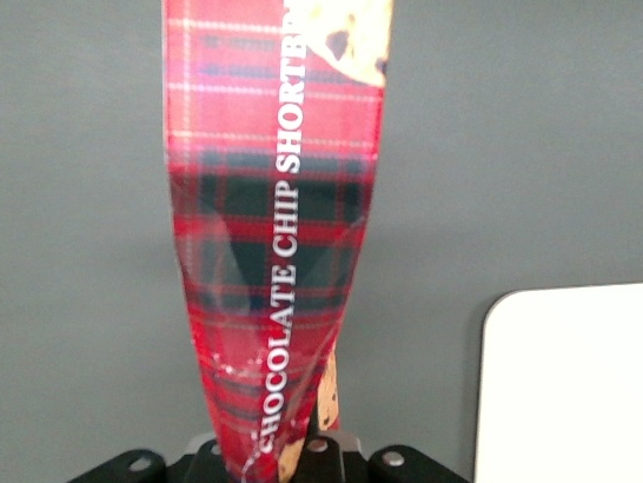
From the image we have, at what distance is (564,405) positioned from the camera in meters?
0.41

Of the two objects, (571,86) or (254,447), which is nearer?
(254,447)

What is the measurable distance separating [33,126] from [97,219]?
73 millimetres

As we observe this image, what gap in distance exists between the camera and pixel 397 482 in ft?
0.32

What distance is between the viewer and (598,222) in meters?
0.38

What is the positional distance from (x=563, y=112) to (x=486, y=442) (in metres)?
0.28

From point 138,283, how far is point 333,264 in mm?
299

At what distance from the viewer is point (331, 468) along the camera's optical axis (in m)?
0.10

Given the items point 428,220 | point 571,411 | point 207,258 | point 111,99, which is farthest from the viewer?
point 571,411

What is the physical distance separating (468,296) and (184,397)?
24.5 cm

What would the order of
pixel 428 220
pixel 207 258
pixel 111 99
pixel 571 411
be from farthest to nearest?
pixel 571 411 > pixel 428 220 > pixel 111 99 > pixel 207 258

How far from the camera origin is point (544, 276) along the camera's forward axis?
0.38 meters

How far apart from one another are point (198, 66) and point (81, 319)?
1.077 ft

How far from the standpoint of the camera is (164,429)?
1.195ft

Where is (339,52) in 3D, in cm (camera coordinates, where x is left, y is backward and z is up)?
(-0.3, -6.7, 2.7)

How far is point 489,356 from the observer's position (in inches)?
15.16

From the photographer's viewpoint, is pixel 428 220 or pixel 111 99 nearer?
pixel 111 99

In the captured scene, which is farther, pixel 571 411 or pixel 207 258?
pixel 571 411

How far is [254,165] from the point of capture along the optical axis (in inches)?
2.68

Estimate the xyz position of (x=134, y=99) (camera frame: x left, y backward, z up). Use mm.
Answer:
(127, -310, 97)

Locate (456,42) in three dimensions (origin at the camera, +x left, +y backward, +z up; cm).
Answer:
(-9.6, -33.1, 14.1)

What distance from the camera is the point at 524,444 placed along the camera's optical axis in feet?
1.34

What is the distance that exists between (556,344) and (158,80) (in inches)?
14.92
